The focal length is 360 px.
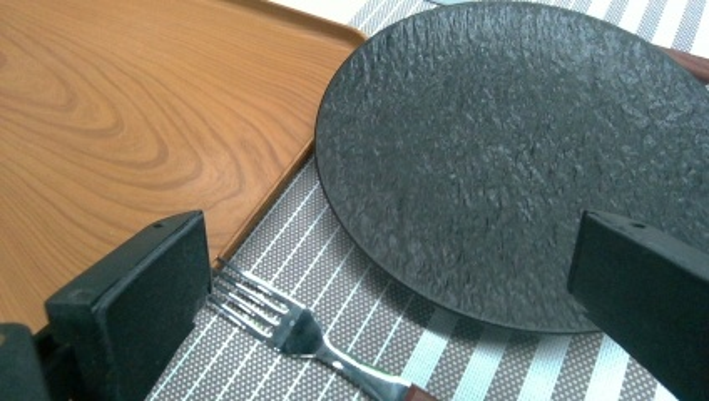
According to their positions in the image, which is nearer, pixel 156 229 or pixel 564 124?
pixel 156 229

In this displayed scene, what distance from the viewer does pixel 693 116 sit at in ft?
0.608

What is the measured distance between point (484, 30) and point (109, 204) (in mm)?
253

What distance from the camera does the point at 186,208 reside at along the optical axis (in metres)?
0.205

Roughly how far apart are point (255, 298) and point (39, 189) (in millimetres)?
158

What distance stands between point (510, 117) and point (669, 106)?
8.0 cm

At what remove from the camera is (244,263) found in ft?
0.621

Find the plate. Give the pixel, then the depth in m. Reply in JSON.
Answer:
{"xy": [510, 157], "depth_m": 0.193}

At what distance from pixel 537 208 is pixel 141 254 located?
0.170 metres

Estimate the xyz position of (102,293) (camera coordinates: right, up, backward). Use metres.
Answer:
(-0.039, -0.014, -0.056)

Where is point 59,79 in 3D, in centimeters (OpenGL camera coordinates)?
(-21.7, 8.9, -26.5)

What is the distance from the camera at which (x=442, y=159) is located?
0.195 m

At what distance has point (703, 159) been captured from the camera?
6.88 inches

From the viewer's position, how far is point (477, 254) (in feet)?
0.542

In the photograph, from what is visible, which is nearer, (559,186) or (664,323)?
(664,323)

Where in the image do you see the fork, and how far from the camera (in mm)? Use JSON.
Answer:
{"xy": [293, 326], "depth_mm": 170}

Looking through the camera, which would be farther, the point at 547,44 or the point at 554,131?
the point at 547,44

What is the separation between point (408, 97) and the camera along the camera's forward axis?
0.215m

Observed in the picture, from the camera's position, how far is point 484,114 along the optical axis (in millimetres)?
208
